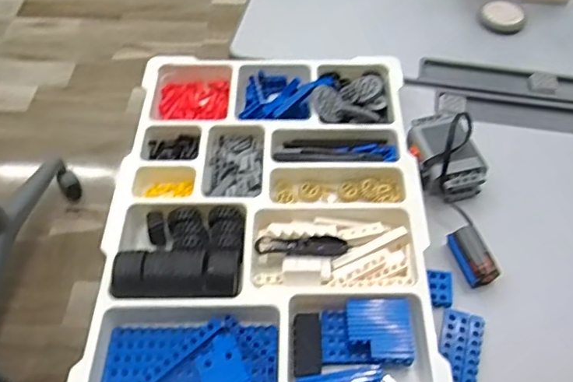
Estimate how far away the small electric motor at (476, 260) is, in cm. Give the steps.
Opposite edges: (457, 229), (489, 284)
Physical span ≈ 5.5 cm
Apparent span = √((489 − 457)² + (284 − 229)²) = 64 px
Focal length ≈ 540 px
Distance from the camera = focal length × physical span ÷ apparent span = 540 × 5.5 ÷ 64 = 46.4 cm
